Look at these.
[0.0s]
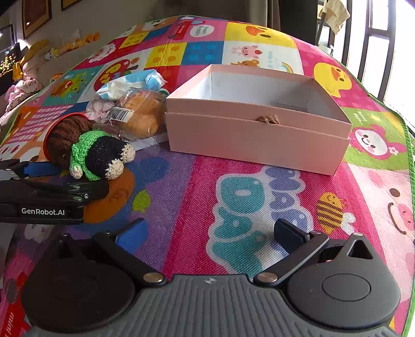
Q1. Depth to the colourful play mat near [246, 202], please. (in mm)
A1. 175 mm

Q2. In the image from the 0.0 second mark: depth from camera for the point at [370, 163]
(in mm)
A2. 215 mm

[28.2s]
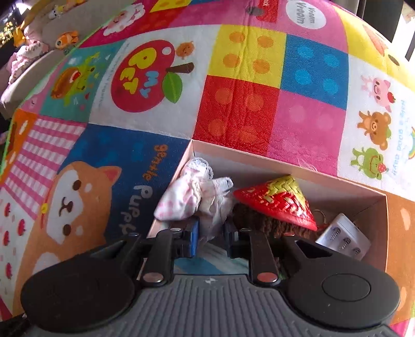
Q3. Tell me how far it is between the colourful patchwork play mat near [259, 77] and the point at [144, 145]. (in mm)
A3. 178 mm

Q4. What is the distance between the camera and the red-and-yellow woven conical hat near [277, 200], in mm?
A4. 130 mm

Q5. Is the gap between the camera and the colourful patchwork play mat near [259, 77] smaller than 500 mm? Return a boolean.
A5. True

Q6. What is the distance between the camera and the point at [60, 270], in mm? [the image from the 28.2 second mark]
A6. 46 mm

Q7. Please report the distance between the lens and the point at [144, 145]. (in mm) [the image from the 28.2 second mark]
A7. 249 mm

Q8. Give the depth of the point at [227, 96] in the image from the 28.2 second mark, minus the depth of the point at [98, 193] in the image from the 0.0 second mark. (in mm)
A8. 69 mm

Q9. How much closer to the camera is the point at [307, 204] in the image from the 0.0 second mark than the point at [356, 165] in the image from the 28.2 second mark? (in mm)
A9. 42 mm

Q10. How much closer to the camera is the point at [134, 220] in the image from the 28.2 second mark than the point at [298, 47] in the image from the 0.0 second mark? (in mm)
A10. 184 mm

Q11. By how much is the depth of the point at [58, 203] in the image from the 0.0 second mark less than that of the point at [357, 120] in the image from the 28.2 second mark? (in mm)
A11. 90 mm

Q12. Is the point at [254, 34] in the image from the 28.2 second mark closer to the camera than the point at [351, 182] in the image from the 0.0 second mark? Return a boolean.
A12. False

